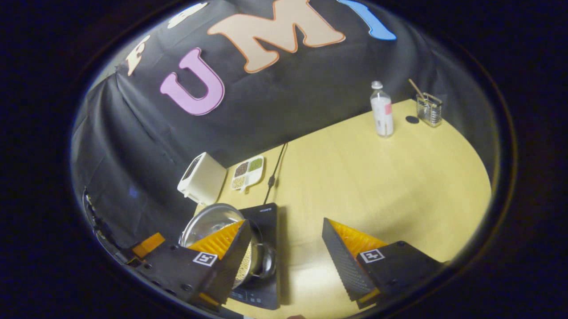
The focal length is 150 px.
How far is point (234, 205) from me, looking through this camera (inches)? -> 17.0 in
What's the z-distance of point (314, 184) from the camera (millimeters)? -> 349 mm
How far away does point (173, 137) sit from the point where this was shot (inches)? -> 18.9 in
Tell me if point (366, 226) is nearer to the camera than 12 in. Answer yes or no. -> Yes
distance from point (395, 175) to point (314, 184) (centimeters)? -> 20.3 cm
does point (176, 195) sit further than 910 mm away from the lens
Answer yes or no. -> No
